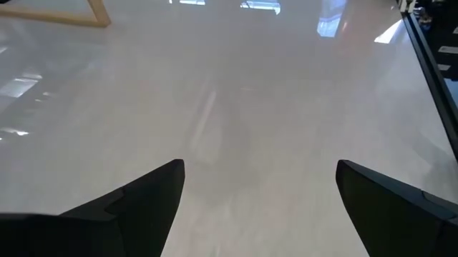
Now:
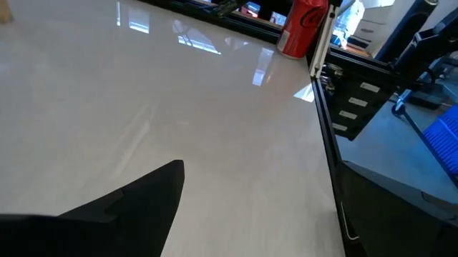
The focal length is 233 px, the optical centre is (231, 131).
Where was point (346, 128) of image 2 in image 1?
[448, 67]
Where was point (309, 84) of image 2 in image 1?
[400, 22]
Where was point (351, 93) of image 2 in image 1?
[455, 22]
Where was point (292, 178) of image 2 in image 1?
[396, 130]
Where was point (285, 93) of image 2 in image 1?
[373, 38]
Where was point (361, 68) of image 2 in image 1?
out of view
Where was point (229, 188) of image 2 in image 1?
[330, 145]
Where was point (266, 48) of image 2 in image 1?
out of view
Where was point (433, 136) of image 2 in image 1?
out of view
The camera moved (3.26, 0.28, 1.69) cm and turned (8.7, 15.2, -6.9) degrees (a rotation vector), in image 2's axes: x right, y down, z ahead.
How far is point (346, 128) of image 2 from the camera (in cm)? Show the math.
Same point in image 1: (448, 67)
Lens distortion: small
With the camera's turn undone = (448, 67) rotated by (-8.7, -15.2, 6.9) degrees = (354, 130)
Disparity in x = 354 − 346 = 8 px, too small to triangulate
Depth by eye ≈ 61.5 cm
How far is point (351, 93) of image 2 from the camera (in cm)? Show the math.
Same point in image 1: (455, 22)
Lens distortion: small
With the camera's turn undone = (455, 22) rotated by (-8.7, -15.2, 6.9) degrees = (359, 96)
Disparity in x = 359 − 351 = 8 px, too small to triangulate
Depth by eye ≈ 55.8 cm
